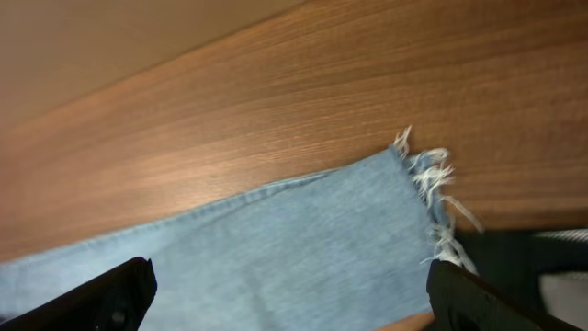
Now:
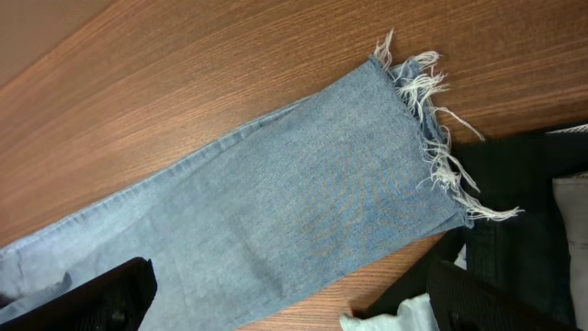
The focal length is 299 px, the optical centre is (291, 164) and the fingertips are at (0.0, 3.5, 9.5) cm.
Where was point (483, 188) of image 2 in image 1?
[480, 275]
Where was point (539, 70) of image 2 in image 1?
[530, 180]
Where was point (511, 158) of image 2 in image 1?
[505, 251]
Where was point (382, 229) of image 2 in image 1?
[386, 299]
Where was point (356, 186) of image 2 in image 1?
[367, 255]
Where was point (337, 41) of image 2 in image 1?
[363, 127]
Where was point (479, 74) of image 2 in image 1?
[480, 174]
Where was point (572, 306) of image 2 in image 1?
out of view
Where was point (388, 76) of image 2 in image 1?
[403, 164]
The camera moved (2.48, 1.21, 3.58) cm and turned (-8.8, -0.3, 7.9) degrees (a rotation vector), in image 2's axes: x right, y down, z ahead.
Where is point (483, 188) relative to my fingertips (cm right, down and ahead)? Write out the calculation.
Same point in image 1: (480, 275)
Lens distortion: small
With the camera's turn undone = (480, 275) rotated by (8.8, 0.3, -7.9) degrees = (485, 200)
Shift in y = 200 − 188 = 12 px
Pixels from centre = 200 − 164 = 36 px
Depth = (focal length × move down − pixels from centre × move ahead) ÷ shift = (299 × 1.21 − 36 × 3.58) ÷ 12 = (361.79 − 128.88) ÷ 12 = 232.91 ÷ 12 = 19.4 cm
Right of the camera = (x − centre x) × depth ÷ focal length = (483 − 291) × 19.4 ÷ 299 = 12.5 cm
Down from the camera = (y − centre y) × depth ÷ focal length = (188 − 164) × 19.4 ÷ 299 = 1.6 cm
From the fingertips = (right, down, depth) − fingertips = (12.5, 1.6, 19.4) − (0.0, 3.5, 9.5) = (12.5, -1.9, 9.9) cm
Between the fingers? no
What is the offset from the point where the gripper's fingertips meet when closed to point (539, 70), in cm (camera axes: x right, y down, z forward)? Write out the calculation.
Same point in image 1: (530, 180)
Lens distortion: small
With the camera's turn undone = (530, 180) rotated by (8.8, 0.3, -7.9) degrees = (532, 100)
Shift in y = 100 − 70 = 30 px
Pixels from centre = 100 − 164 = -64 px
Depth = (focal length × move down − pixels from centre × move ahead) ÷ shift = (299 × 1.21 − (-64) × 3.58) ÷ 30 = (361.79 − (-229.12)) ÷ 30 = 590.91 ÷ 30 = 19.7 cm
Right of the camera ≈ 16.6 cm
Down from the camera ≈ -6.3 cm
From the fingertips = (right, down, depth) − fingertips = (16.6, -6.3, 19.7) − (0.0, 3.5, 9.5) = (16.6, -9.8, 10.2) cm
Between the fingers? no
